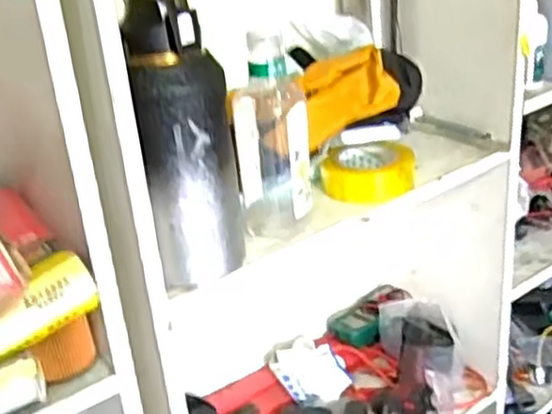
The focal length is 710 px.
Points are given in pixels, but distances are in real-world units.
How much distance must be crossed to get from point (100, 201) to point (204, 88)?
15.1 centimetres

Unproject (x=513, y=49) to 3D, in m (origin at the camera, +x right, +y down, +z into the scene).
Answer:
(0.352, -0.233, 1.045)

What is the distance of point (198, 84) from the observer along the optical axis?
697 mm

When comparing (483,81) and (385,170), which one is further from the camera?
(483,81)

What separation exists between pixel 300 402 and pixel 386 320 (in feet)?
0.773

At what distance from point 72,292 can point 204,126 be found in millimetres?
208

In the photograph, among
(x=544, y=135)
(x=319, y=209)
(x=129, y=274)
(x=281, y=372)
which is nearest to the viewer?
(x=129, y=274)

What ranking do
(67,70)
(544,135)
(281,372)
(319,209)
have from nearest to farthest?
(67,70), (319,209), (281,372), (544,135)

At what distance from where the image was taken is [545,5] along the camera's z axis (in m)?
1.130

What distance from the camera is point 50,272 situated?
2.056 feet

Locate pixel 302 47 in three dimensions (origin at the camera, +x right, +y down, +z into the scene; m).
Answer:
(0.043, -0.262, 1.165)

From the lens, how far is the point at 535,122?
4.898ft

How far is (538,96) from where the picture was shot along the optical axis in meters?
1.137

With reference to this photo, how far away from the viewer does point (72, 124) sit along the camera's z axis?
0.627 meters

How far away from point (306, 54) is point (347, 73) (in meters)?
0.149

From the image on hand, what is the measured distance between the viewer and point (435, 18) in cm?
113.2

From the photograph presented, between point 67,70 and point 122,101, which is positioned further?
point 122,101

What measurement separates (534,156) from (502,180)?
1.340 ft

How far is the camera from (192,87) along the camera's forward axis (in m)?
0.693

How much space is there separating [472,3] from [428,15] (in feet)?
0.275

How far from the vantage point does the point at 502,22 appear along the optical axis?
104.4 cm

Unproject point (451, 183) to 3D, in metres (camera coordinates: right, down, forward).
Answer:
(0.244, -0.032, 0.981)

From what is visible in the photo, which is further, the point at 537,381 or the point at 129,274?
the point at 537,381
